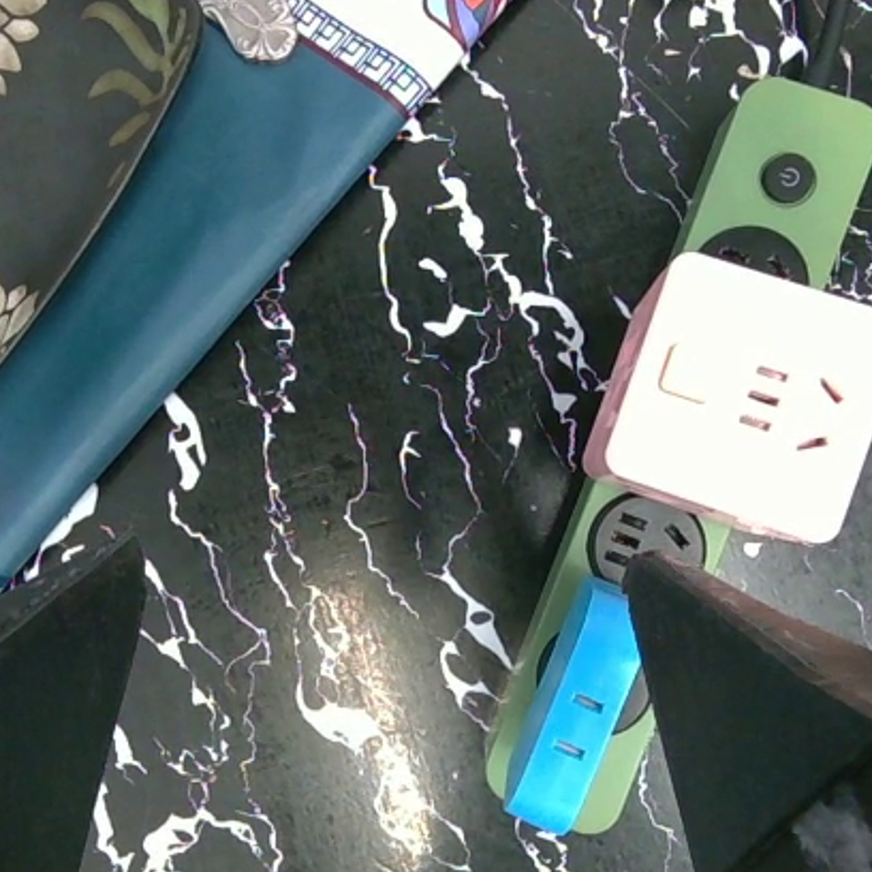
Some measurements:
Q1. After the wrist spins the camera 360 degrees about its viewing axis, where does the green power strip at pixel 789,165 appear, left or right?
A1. Right.

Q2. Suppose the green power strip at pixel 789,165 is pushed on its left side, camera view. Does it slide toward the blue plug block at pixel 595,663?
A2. No.

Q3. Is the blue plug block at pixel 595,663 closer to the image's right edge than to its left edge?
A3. Yes.

